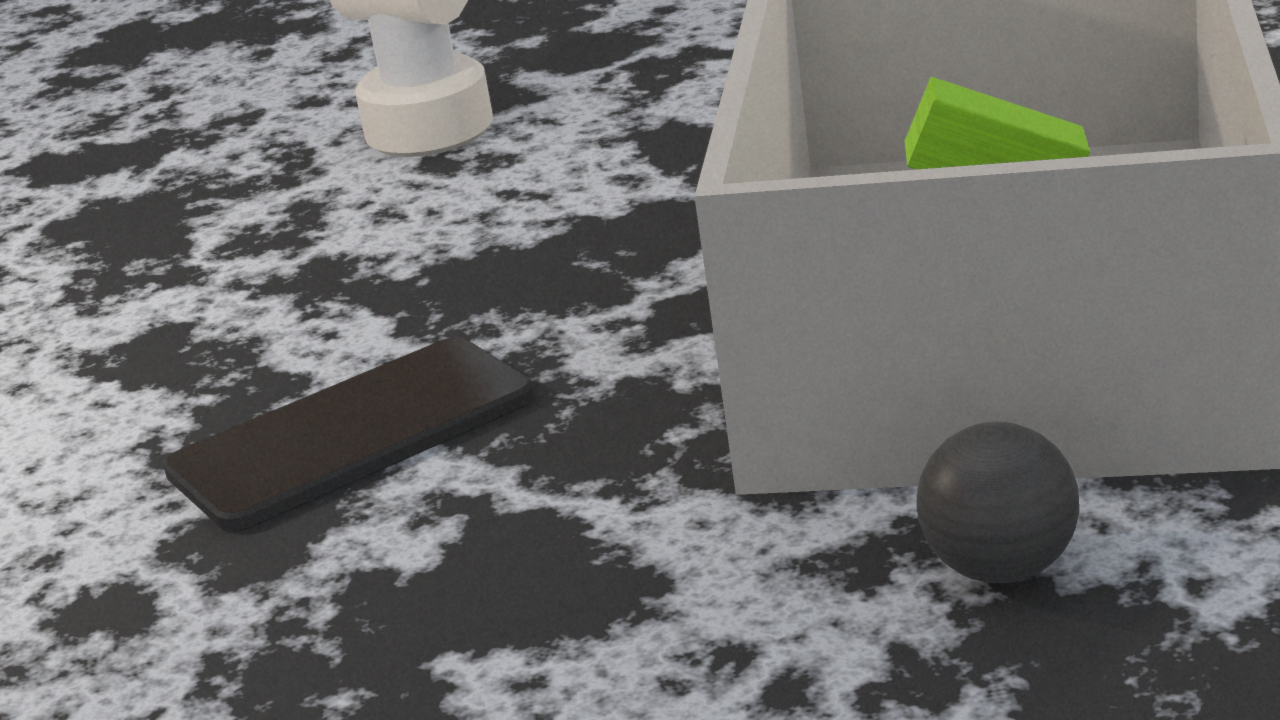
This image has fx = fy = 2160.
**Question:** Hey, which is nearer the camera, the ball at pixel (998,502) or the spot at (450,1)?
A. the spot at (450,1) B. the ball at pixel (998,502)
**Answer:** B

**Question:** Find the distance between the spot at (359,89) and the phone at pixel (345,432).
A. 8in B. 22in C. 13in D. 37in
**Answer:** C

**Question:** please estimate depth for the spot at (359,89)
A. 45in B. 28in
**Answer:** A

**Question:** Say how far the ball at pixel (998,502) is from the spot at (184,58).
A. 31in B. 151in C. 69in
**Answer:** A

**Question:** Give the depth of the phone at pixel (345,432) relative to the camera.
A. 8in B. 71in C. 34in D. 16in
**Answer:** C

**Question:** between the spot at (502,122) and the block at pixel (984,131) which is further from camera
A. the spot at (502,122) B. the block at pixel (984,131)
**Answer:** A

